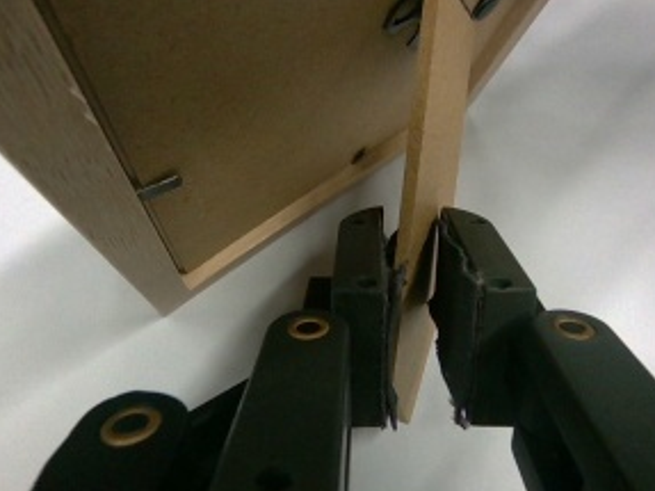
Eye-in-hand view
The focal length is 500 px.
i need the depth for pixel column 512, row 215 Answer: Depth: 15.2 cm.
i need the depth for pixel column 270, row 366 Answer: Depth: 6.1 cm.
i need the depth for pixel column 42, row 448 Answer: Depth: 12.4 cm.
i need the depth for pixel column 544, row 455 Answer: Depth: 6.2 cm.
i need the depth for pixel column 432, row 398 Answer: Depth: 12.7 cm.
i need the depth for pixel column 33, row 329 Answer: Depth: 13.8 cm.
